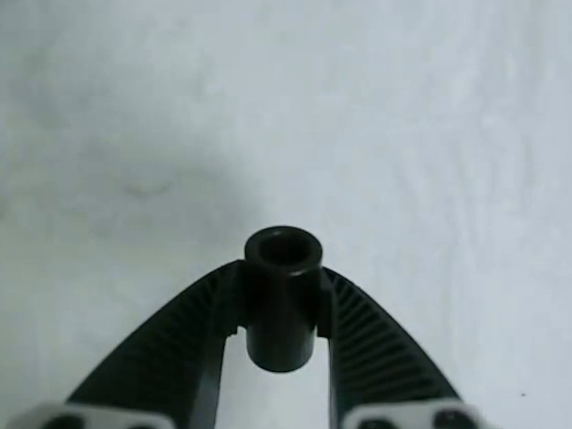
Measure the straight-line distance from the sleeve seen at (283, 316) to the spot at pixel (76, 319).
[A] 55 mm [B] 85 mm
B
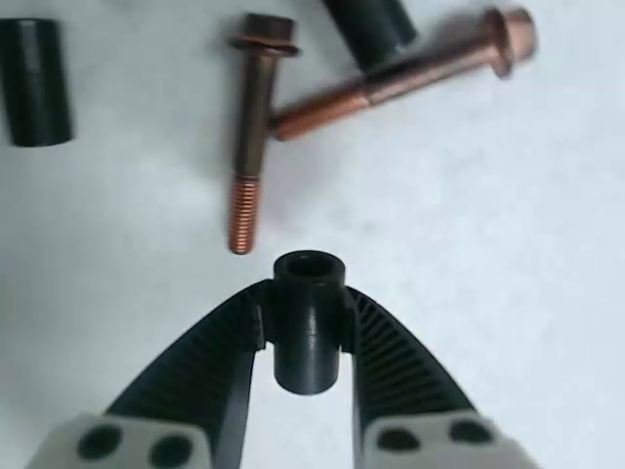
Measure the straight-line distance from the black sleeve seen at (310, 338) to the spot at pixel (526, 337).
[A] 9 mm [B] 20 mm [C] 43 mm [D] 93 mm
D
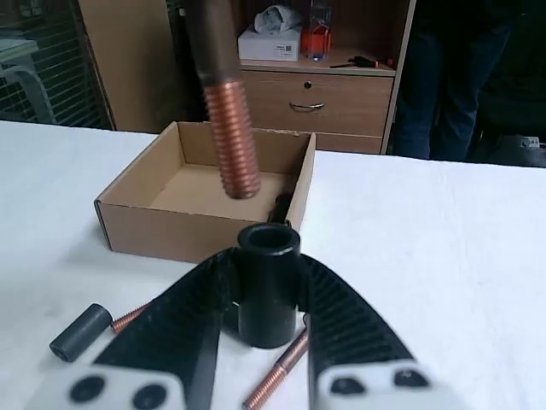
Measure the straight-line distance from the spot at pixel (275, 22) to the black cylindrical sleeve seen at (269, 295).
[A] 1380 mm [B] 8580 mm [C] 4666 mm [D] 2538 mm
A
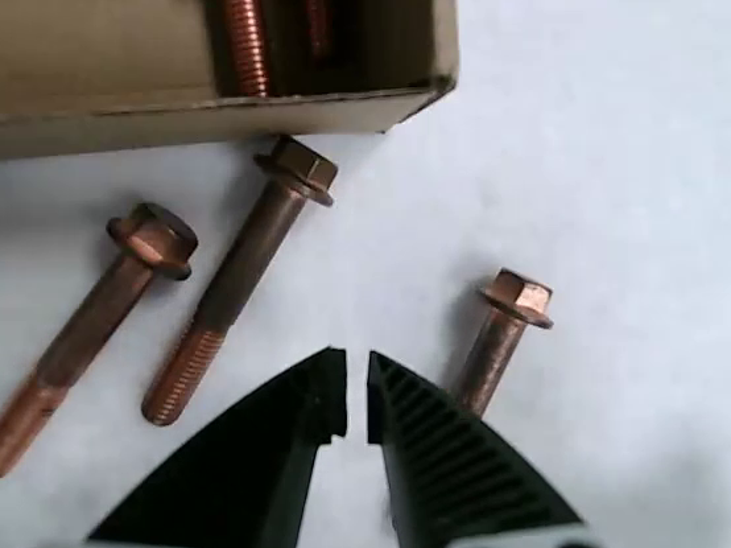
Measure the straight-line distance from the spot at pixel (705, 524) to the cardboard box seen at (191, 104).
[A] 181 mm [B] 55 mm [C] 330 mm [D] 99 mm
A
